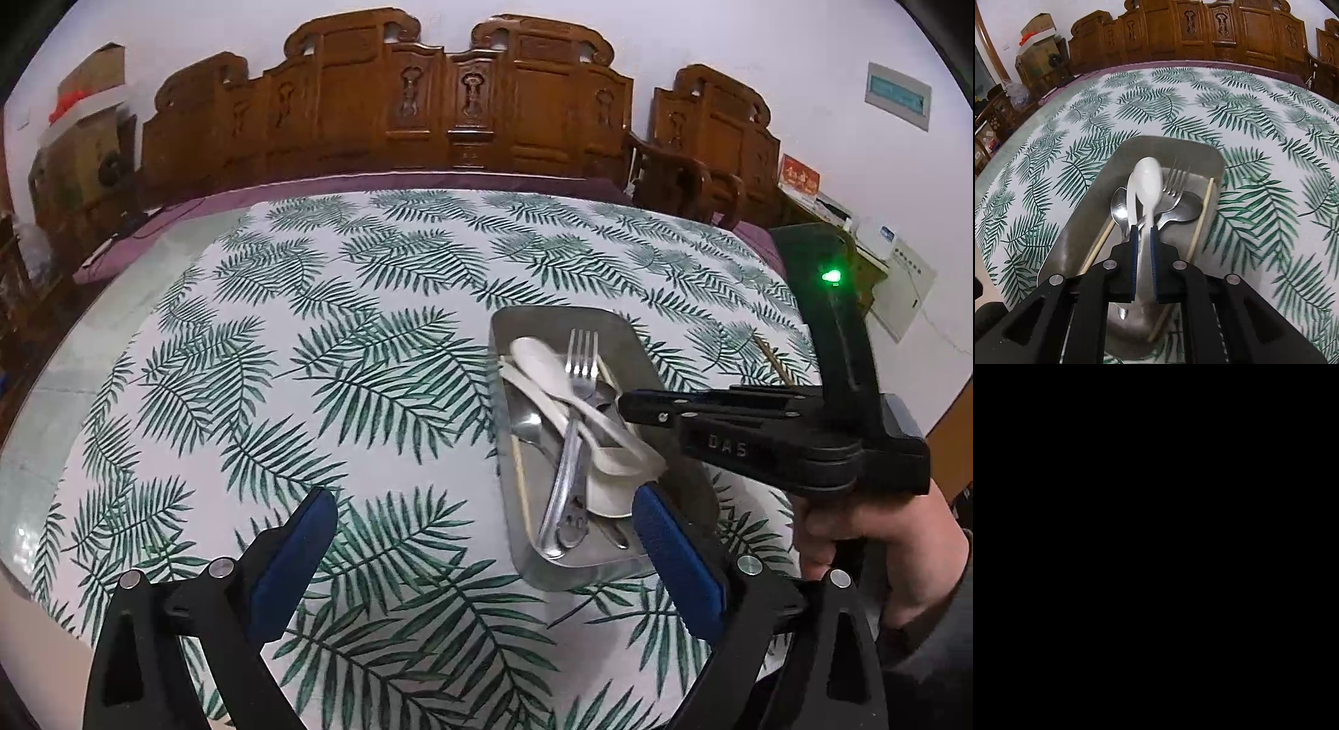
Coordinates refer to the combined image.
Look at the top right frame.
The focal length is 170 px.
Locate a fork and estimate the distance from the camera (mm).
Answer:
[1177, 182], 201 mm

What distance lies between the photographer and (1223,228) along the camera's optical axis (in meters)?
0.172

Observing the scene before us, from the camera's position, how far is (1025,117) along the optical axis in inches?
49.29

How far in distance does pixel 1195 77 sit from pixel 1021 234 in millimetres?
573

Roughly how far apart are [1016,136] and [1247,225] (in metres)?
0.793

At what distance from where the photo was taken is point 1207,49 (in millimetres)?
875

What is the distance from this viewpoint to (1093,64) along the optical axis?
130.8cm

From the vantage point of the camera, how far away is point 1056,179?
0.273 metres

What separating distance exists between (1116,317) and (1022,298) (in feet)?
0.490

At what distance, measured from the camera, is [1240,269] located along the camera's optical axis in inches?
5.52

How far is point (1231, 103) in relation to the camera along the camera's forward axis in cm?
32.0

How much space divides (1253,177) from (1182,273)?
0.180 m

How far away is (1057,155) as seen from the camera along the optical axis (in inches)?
12.69

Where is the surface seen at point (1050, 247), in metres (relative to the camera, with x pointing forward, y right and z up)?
(0.192, -0.146, -0.090)

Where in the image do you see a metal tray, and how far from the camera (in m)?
[1172, 148], 0.201 m

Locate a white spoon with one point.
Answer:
[1148,182]

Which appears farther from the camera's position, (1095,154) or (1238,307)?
(1095,154)

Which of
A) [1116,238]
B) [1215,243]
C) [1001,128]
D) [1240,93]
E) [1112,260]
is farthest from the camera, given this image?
[1001,128]

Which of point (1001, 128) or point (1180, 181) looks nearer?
point (1180, 181)

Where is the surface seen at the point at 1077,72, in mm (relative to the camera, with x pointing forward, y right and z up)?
(1436, -825, 1201)
